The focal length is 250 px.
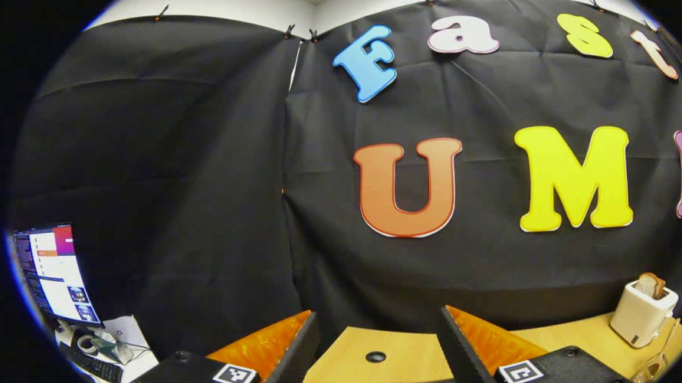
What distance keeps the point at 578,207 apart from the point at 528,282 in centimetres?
24.7

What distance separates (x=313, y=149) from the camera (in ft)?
2.609

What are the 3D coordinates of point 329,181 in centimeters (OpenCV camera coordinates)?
(-3.5, -3.6, 74.5)

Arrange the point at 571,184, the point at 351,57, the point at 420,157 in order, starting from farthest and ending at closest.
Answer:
the point at 351,57 → the point at 420,157 → the point at 571,184

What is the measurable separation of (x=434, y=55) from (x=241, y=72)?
679 mm

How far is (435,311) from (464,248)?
224 millimetres

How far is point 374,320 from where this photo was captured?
66.7 centimetres

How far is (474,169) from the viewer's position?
1.747ft

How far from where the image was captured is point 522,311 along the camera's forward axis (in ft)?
1.409

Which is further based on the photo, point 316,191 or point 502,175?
point 316,191

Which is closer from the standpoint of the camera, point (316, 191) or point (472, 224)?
point (472, 224)

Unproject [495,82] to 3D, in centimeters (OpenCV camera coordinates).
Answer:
(39.0, -34.7, 49.2)

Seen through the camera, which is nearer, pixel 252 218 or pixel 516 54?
pixel 516 54

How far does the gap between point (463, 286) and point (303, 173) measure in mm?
615

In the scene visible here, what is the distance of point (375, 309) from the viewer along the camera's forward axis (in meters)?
0.654

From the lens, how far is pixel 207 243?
0.653m

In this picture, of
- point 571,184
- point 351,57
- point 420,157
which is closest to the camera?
point 571,184

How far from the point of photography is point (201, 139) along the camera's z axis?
0.681 meters

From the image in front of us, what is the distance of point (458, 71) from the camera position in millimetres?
560

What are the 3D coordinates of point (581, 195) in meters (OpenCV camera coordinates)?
(0.549, -0.006, 0.354)

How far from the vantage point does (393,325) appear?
0.625 metres

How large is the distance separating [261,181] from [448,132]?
0.597m

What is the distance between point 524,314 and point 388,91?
2.791ft
